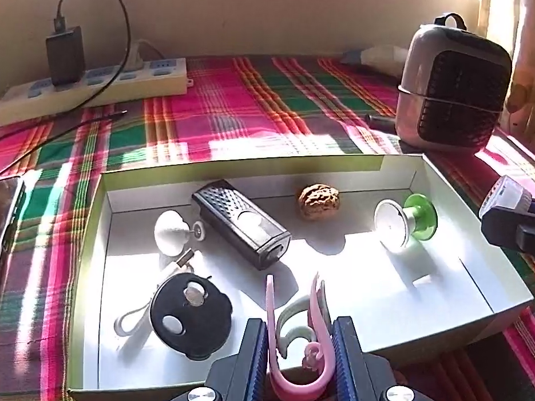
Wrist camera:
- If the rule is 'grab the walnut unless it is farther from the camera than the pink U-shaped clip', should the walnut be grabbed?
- no
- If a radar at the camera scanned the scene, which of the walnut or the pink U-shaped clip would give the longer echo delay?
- the walnut
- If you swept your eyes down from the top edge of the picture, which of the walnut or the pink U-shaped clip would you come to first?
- the walnut
